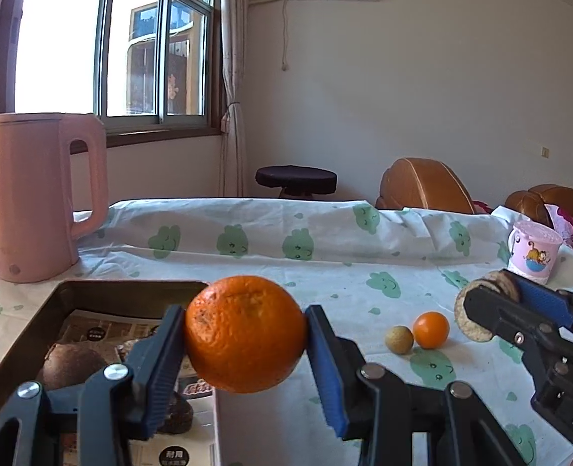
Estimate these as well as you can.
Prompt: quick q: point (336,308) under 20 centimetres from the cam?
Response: no

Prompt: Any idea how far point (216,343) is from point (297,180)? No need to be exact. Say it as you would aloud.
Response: two hundred five centimetres

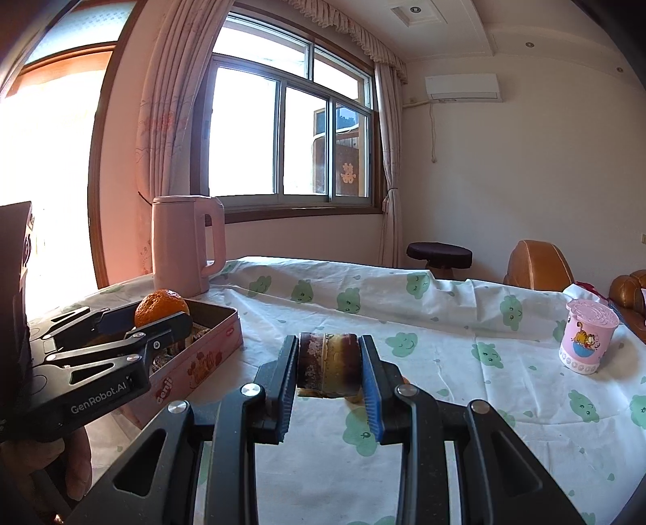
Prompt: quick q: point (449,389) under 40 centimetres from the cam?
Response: yes

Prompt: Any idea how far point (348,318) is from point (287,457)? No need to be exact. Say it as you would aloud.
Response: twenty-seven centimetres

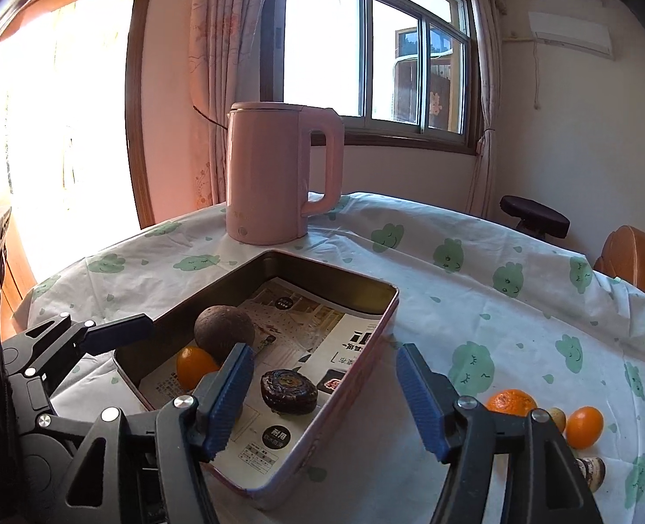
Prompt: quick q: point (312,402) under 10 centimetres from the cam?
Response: no

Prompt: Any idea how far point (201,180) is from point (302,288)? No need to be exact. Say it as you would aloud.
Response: eighty-three centimetres

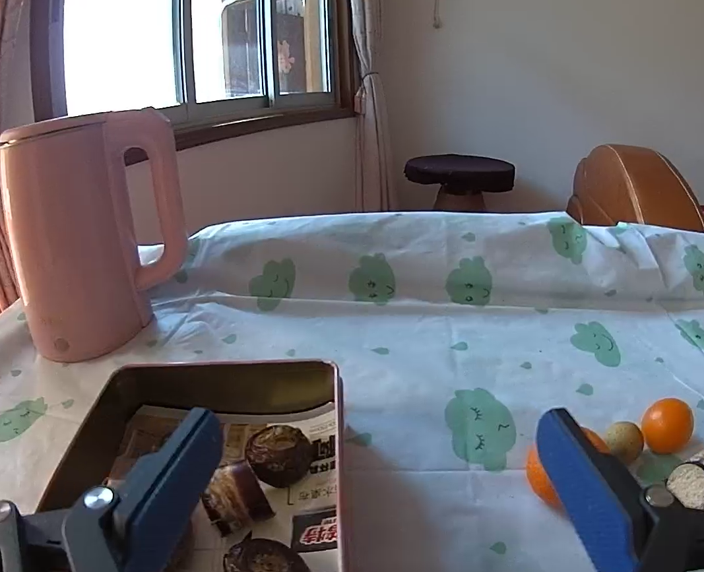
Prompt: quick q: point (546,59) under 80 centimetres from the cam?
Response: no

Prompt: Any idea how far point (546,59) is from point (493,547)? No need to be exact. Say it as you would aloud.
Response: two hundred fifty-six centimetres

